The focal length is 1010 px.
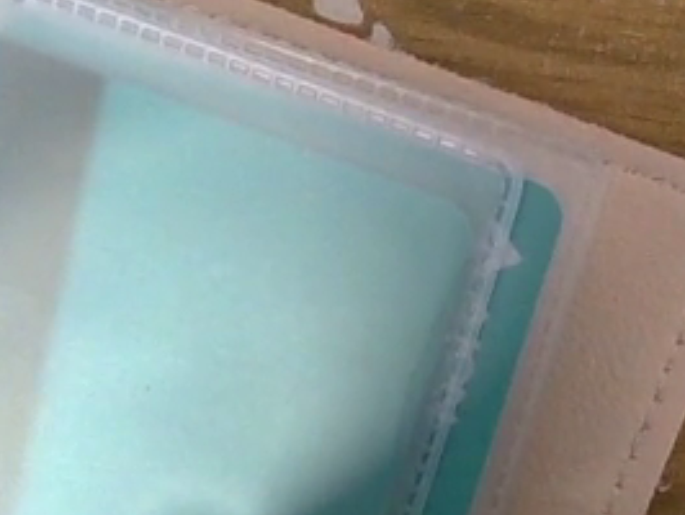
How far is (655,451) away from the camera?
0.094 meters

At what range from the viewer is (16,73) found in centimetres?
10.7

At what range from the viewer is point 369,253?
9.9 centimetres

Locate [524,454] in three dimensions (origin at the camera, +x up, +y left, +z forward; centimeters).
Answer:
(-1.9, -1.8, 9.7)

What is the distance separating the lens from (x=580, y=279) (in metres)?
0.095

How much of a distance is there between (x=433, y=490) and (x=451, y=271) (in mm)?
22

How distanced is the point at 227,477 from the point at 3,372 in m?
0.027

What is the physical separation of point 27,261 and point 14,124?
14mm

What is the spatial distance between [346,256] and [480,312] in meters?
0.014

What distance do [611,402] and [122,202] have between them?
0.172 feet

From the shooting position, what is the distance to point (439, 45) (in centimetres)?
9.8

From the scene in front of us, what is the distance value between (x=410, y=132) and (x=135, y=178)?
0.092ft

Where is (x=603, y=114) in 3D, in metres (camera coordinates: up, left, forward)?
(0.014, -0.025, 0.094)

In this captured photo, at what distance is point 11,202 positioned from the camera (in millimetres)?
109

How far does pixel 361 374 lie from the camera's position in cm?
10.0

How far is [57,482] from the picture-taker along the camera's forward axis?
11.0 cm

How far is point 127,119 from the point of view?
10.4cm

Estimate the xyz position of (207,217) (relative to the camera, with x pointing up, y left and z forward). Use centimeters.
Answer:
(0.4, 1.3, 10.3)
